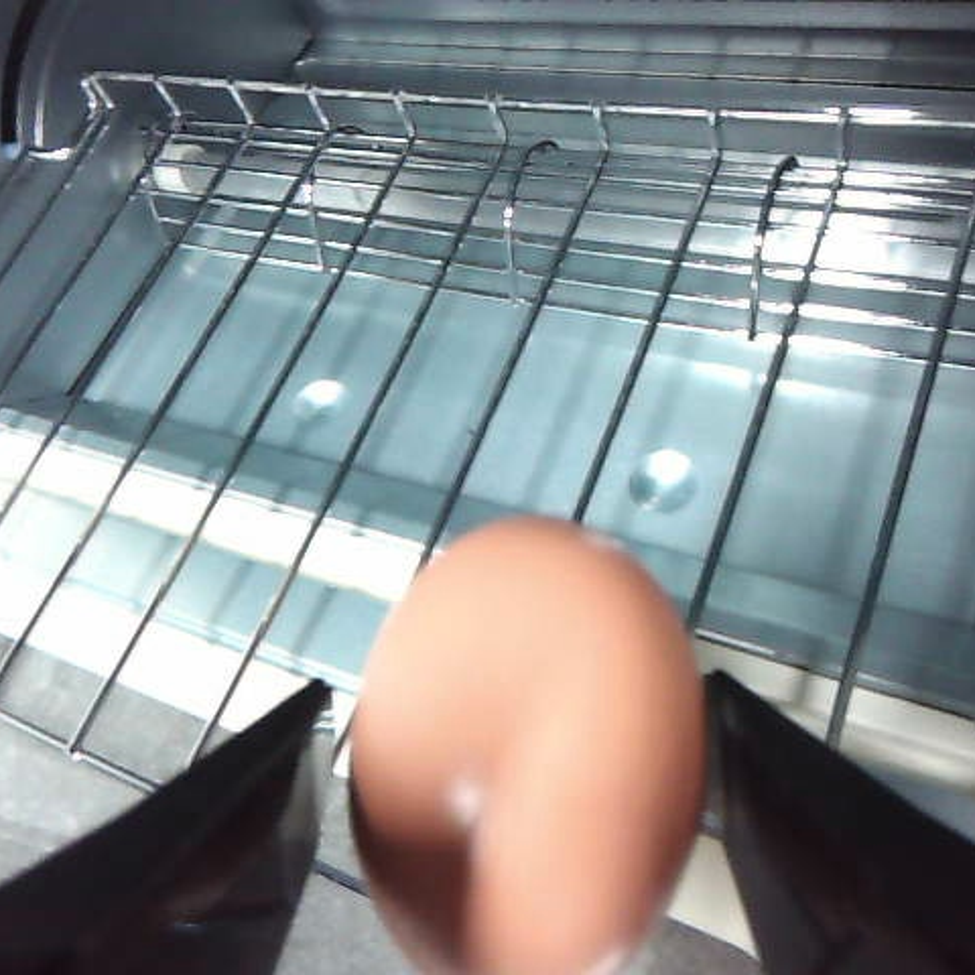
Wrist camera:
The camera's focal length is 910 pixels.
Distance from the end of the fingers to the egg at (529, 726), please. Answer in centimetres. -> It's 2.5 centimetres.
